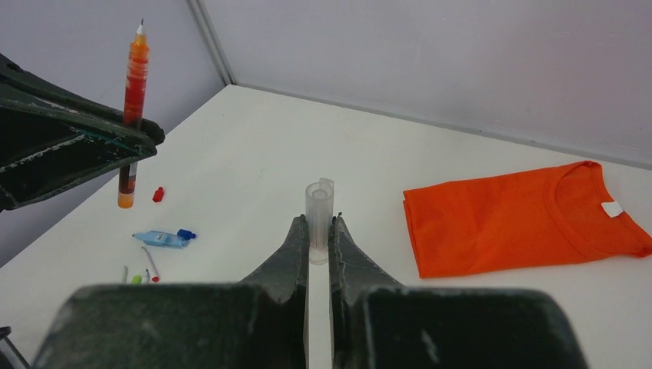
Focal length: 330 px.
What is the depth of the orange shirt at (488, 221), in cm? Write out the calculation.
Real size ≈ 26.2 cm
Edge pixels: (408, 229), (603, 210)
Size in pixels = sqrt((603 - 408)^2 + (229 - 210)^2) = 196 px
Depth = focal length * real size / size in pixels = 330 * 26.2 / 196 = 44.1 cm
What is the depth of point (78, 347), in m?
0.031
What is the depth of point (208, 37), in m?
0.869
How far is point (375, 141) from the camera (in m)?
0.669
